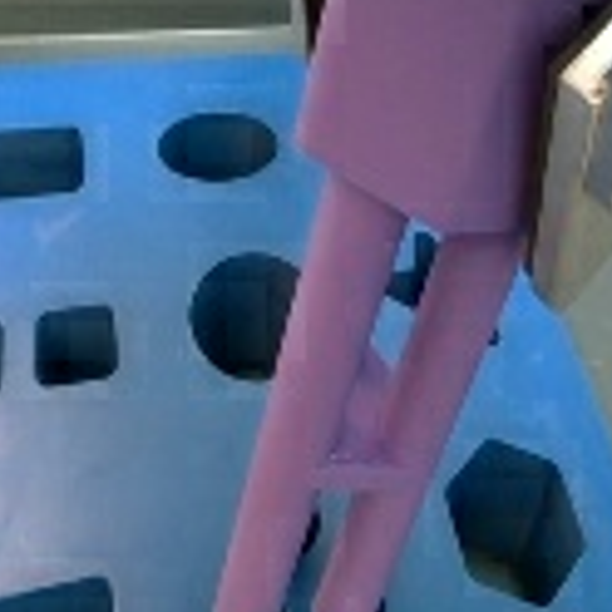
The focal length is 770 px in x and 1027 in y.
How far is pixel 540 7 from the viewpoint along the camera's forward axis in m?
0.107

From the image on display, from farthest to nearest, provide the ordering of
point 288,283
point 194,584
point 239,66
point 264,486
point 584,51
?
point 239,66 > point 288,283 > point 194,584 > point 264,486 > point 584,51

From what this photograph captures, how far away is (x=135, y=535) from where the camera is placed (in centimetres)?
21.8

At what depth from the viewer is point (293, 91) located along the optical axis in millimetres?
326

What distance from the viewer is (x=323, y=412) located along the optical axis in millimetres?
151

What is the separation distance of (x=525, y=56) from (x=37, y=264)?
7.74 inches

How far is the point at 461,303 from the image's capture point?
14.5cm

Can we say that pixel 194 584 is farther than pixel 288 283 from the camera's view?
No

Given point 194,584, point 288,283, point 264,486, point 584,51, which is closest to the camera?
point 584,51

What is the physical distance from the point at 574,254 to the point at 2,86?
255 millimetres

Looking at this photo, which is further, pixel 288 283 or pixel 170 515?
pixel 288 283

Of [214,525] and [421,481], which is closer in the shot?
[421,481]

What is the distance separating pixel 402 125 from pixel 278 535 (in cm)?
7.6

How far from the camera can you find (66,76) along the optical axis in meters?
0.318

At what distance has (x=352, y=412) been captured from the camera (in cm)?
16.7

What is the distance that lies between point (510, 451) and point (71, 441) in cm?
13.3

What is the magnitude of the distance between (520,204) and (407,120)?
2.3cm

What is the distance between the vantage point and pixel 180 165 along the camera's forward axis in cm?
31.5

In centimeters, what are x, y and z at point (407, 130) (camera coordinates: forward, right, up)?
(12.0, 1.6, 2.1)

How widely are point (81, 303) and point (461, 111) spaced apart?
0.173 m

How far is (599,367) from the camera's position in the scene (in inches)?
12.87

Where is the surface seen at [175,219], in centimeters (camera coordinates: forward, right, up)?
(28.1, -4.5, 2.3)

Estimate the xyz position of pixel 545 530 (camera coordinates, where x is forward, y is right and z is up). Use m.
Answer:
(0.249, 0.080, -0.056)
